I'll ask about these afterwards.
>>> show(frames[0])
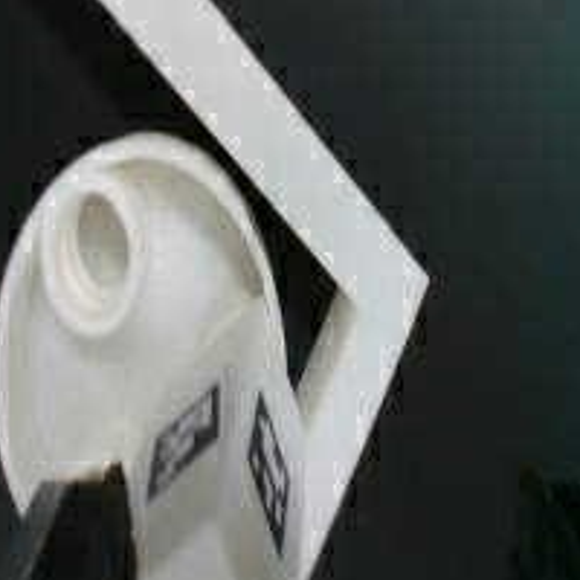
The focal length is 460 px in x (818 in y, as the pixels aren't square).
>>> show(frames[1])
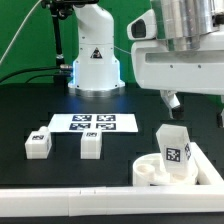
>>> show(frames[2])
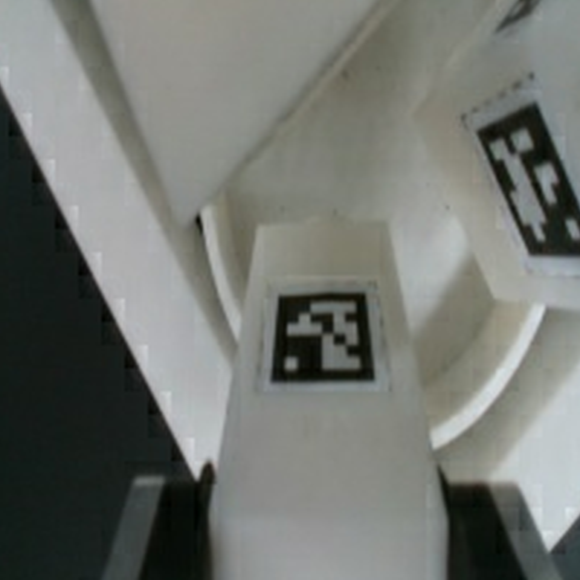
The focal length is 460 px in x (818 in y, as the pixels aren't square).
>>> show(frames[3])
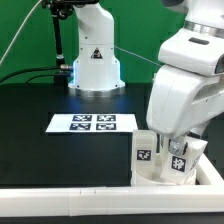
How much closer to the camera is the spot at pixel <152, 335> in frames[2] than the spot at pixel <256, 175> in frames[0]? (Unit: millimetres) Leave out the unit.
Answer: 23
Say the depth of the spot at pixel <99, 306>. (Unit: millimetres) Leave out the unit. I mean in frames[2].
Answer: 166
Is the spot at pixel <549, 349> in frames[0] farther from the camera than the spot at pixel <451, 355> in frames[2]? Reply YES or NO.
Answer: YES
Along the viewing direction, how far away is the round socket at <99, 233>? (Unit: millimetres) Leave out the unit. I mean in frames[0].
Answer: 174
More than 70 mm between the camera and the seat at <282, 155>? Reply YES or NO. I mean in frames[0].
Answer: YES
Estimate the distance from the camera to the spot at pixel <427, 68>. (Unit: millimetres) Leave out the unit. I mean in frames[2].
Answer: 141
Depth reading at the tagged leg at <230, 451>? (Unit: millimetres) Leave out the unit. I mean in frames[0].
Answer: 107
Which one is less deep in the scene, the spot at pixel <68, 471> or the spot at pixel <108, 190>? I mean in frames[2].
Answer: spot at pixel <108, 190>
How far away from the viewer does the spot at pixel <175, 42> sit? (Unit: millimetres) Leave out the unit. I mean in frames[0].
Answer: 150
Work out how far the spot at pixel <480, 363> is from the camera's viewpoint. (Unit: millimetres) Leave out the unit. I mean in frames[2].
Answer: 135
